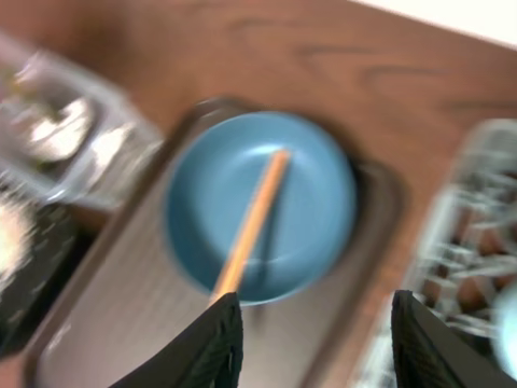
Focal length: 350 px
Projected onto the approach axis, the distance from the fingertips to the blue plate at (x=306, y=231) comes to 0.260 metres.
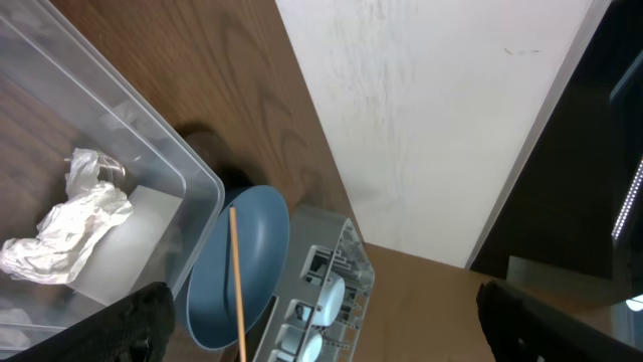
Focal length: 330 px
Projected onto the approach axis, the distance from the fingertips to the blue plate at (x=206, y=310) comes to 0.224 metres.
